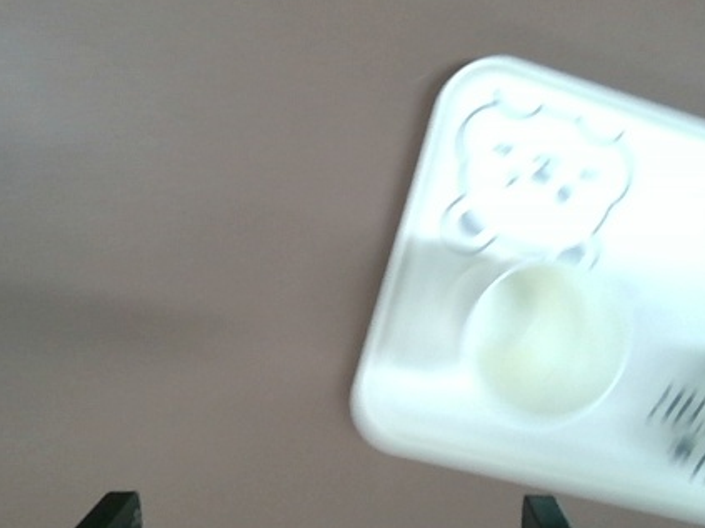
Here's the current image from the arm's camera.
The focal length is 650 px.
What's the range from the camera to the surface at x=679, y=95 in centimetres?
35.8
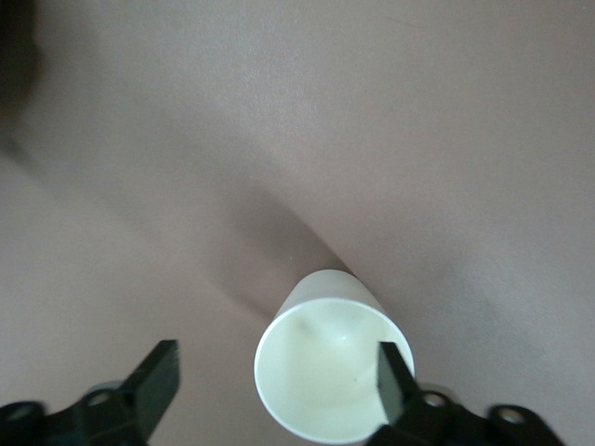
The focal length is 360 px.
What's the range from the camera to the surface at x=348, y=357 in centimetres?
23.6
